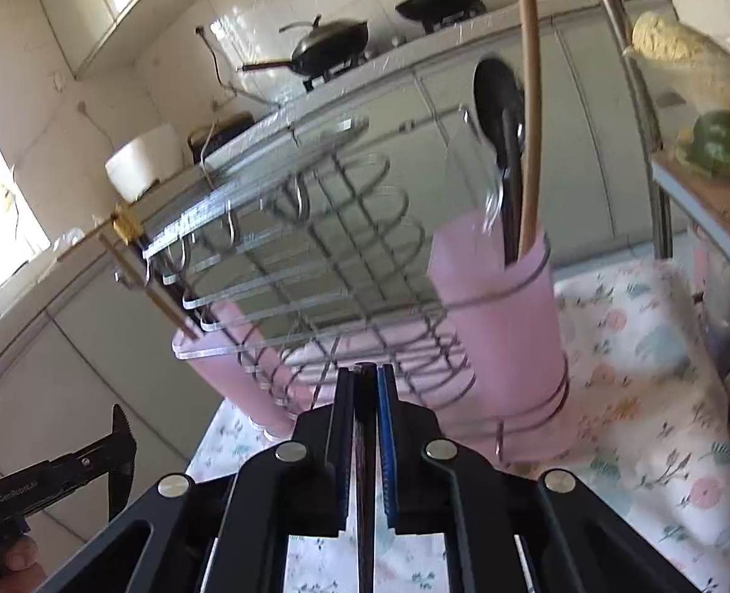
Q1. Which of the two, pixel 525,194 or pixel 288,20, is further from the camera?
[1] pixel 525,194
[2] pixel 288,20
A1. [2] pixel 288,20

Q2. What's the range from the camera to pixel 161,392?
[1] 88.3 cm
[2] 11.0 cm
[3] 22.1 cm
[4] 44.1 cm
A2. [1] 88.3 cm

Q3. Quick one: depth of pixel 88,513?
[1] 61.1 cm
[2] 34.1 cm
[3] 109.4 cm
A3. [1] 61.1 cm

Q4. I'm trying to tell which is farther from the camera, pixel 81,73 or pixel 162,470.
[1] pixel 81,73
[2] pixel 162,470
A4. [1] pixel 81,73

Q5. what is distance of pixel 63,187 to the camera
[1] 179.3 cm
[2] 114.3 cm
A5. [2] 114.3 cm

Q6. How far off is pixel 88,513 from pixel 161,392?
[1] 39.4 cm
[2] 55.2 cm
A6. [1] 39.4 cm

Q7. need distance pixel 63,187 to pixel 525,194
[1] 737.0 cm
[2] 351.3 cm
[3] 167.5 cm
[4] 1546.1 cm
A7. [3] 167.5 cm

